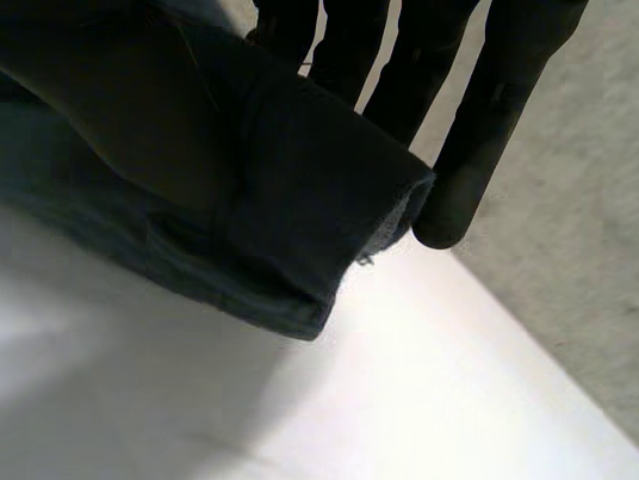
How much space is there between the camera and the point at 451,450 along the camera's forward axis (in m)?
0.302

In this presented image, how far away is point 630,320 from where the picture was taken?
0.569 m

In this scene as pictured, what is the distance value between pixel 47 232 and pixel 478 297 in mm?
495

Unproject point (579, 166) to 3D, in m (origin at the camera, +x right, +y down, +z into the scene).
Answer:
(0.307, -0.087, 0.568)

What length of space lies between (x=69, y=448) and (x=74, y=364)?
0.031 meters

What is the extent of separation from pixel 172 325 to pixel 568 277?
0.528 meters

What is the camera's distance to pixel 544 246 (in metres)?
0.597

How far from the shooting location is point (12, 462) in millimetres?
136

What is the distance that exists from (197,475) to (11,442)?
0.065 metres

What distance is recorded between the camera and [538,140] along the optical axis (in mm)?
583

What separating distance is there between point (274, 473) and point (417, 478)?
0.327 feet

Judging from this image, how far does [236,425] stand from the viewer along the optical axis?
0.663 ft

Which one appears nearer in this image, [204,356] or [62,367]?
[62,367]

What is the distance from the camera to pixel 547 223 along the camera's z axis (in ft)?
1.942

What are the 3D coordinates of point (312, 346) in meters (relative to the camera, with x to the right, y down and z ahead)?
(-0.004, 0.064, 0.281)

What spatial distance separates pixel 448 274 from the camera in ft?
1.867

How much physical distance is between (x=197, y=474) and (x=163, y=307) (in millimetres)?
79

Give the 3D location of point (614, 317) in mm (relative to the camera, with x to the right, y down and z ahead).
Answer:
(350, 91, 575)

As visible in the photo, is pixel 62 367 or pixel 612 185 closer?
pixel 62 367

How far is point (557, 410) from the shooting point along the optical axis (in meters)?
0.491

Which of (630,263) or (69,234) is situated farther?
(630,263)

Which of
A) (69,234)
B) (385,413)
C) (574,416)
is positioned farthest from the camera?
(574,416)

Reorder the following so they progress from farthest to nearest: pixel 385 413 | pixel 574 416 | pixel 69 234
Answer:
1. pixel 574 416
2. pixel 385 413
3. pixel 69 234
